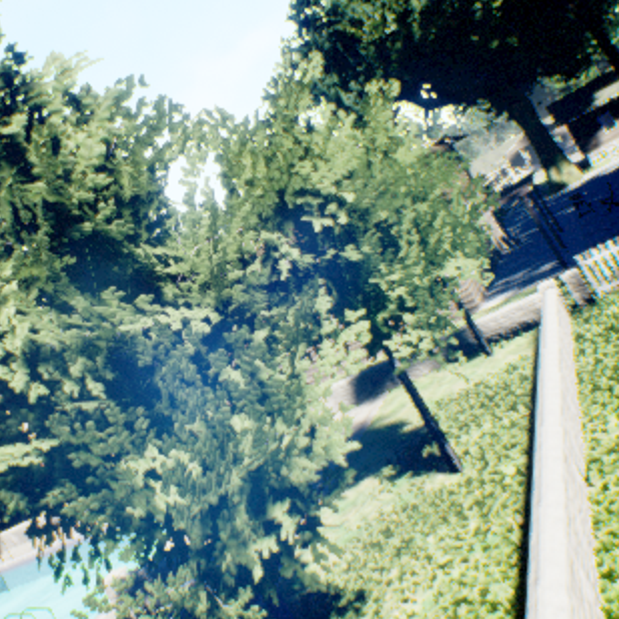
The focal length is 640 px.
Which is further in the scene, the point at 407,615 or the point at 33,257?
the point at 407,615

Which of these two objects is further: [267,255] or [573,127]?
[573,127]

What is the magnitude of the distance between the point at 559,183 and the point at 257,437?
55725mm

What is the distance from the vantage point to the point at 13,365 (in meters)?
4.86

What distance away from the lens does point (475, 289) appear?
2686 cm

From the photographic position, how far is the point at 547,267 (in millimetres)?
26930

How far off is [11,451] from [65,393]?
738 mm

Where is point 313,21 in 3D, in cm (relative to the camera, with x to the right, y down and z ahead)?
(-3, -2314, 5129)

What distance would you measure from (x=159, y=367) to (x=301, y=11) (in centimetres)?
5665

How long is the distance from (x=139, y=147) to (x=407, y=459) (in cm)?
991

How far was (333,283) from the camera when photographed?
11.7m

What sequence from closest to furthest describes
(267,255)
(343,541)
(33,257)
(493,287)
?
(33,257), (267,255), (343,541), (493,287)

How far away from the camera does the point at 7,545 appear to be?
1130 inches

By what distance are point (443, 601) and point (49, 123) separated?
293 inches

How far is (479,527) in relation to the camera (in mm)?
10083

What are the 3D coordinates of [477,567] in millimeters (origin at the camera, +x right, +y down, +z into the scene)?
(2039, 3302, 9028)

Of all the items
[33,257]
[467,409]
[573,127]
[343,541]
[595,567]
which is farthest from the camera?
[573,127]

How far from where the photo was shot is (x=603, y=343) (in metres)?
14.9

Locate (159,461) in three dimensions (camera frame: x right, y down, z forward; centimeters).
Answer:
(-131, 129, 538)

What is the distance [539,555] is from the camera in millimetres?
7124

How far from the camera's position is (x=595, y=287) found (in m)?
18.6

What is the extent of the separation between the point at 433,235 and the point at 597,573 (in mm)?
5896

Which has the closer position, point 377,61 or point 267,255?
point 267,255
